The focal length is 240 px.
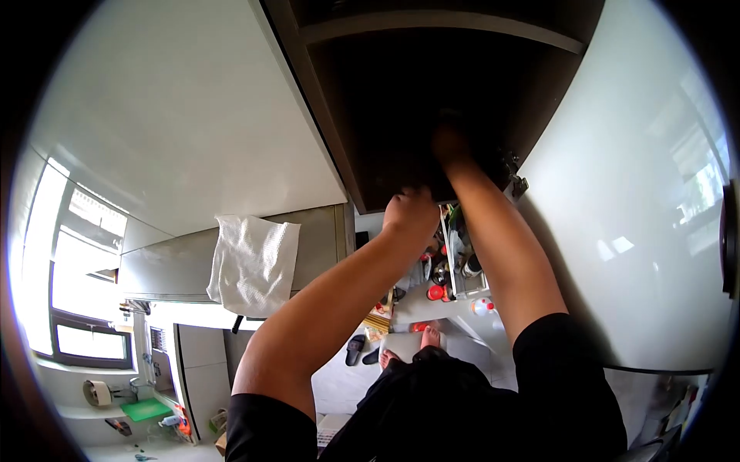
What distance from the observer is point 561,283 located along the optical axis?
10.55 inches

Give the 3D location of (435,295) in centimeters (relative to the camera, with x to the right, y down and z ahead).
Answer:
(24.8, 24.2, 97.9)

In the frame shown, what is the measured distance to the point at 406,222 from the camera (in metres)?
0.346

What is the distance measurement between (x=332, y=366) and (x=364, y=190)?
1.555 meters

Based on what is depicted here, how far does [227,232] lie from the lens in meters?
0.387

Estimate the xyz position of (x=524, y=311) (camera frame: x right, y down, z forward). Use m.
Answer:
(0.176, 0.087, 0.235)

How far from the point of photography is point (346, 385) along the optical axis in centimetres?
155.9

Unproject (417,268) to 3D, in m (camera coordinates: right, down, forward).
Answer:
(0.179, 0.136, 1.065)

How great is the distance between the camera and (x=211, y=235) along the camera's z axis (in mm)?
423

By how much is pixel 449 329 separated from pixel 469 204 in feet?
4.745

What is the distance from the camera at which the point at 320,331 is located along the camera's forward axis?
0.804 ft

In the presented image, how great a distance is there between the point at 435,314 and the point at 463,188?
35.95 inches

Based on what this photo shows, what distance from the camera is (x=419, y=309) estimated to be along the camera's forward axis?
1.085m

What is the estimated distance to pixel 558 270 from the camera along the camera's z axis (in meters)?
0.272

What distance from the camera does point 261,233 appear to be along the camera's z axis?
1.297ft

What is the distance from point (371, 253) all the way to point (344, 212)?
122 mm
